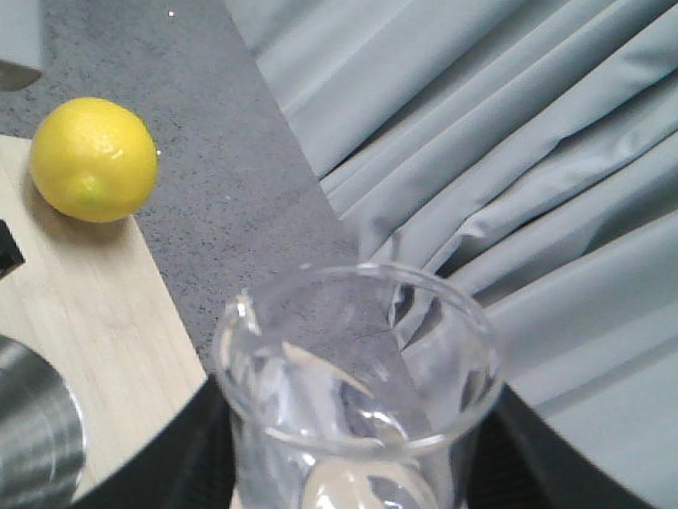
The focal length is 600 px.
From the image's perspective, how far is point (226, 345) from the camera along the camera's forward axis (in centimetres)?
10.1

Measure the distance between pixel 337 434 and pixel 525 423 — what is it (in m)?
0.045

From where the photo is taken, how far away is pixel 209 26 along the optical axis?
2.378 feet

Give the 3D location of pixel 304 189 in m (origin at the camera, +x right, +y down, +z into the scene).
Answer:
(-0.039, -0.074, 0.684)

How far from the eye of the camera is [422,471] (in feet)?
0.317

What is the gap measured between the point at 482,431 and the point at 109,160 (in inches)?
10.63

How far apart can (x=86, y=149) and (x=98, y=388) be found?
0.400 ft

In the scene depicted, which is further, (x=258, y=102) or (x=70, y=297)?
(x=258, y=102)

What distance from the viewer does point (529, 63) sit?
1.964ft

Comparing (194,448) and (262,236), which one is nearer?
(194,448)

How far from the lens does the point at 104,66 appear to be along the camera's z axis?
506mm

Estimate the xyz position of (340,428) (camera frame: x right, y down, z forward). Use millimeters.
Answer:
(0, 36, 125)

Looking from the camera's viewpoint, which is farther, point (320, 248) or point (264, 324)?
point (320, 248)

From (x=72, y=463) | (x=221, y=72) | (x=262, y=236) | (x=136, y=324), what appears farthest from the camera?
(x=221, y=72)

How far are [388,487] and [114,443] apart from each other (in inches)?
9.39

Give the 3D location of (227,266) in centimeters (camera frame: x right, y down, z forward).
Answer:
(-9.0, 1.0, 48.6)

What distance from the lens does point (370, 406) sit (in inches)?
4.96

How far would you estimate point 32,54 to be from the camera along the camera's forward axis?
152 millimetres

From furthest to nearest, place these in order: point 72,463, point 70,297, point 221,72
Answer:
point 221,72, point 70,297, point 72,463

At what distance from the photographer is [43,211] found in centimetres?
34.4

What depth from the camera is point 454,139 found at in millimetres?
627

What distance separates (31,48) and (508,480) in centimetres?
14.6

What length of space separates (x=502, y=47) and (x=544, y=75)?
0.078 m
